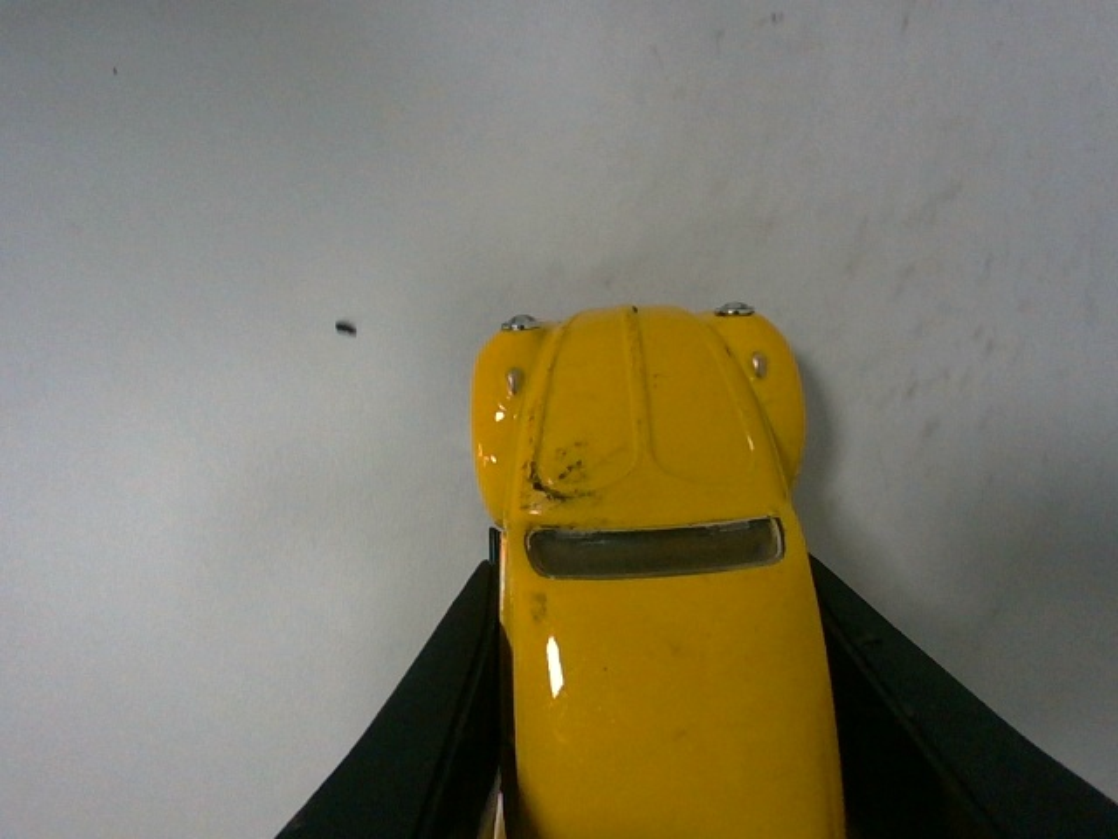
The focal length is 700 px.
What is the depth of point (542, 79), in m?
0.129
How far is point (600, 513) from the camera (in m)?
0.083
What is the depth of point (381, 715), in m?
0.070
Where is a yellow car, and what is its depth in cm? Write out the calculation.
Pixel: (638, 432)
Opposite edges: (500, 590), (808, 565)
Size in the image = sqrt((808 - 500)^2 + (590 - 565)^2) = 309 px
Real size ≈ 3.6 cm
Depth = focal length * real size / size in the image = 700 * 3.6 / 309 = 8.2 cm
